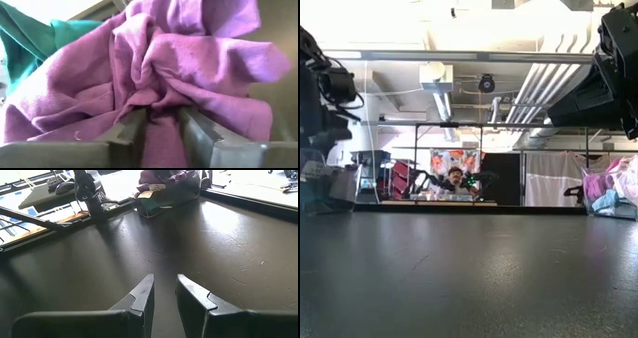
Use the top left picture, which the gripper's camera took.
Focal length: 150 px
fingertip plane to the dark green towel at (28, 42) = 2.3 cm
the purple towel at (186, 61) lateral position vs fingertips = right 1.1 cm
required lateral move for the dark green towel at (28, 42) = left
